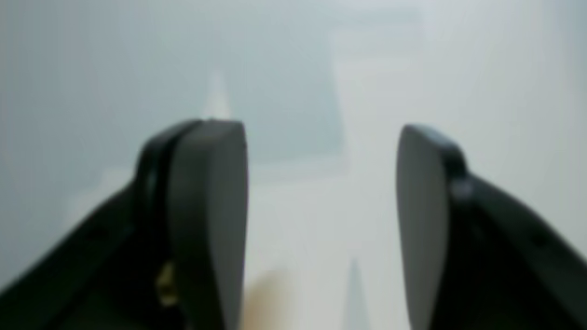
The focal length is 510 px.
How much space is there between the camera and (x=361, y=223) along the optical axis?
6.84 inches

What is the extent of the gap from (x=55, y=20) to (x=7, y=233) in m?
0.069

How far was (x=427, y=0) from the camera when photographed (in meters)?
0.176

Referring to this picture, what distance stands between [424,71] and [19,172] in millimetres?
136

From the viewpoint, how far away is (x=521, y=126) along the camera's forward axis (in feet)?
0.589

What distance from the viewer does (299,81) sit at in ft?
0.572

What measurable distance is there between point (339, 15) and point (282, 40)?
2.1 cm

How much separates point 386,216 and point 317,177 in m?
0.028

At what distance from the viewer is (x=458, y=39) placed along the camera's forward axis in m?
0.177

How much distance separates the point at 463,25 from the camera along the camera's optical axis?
177 millimetres

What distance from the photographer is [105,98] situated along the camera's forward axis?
0.552 feet

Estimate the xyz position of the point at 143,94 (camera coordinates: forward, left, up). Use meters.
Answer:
(0.169, 0.048, 0.023)

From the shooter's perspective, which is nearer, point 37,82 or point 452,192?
point 452,192

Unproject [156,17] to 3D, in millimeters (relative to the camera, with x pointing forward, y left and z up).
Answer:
(171, 44, 48)

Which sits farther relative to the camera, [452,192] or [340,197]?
[340,197]

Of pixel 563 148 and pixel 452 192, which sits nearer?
pixel 452 192

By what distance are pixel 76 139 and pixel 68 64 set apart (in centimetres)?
2.4

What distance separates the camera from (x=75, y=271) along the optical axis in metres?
0.070

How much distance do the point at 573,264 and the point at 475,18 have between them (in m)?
0.131

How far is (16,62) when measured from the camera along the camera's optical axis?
165mm

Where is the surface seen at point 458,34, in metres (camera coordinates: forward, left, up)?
(0.177, -0.058, 0.045)
